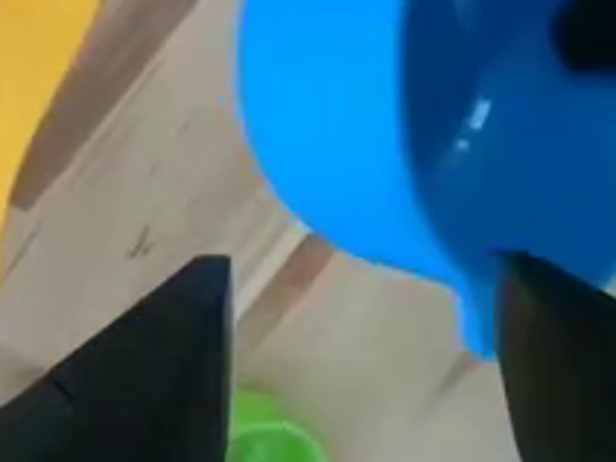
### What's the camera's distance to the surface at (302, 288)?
34.4 cm

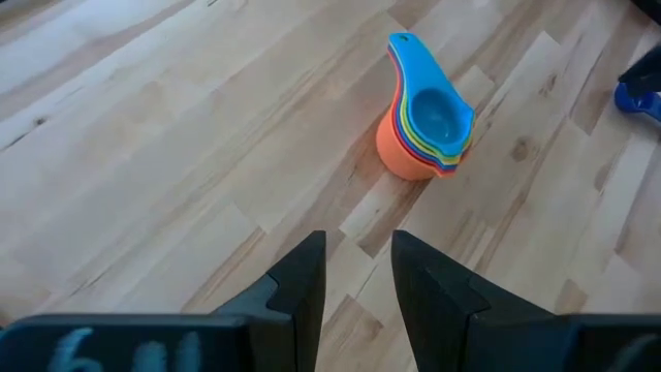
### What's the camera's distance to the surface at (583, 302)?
35.6 cm

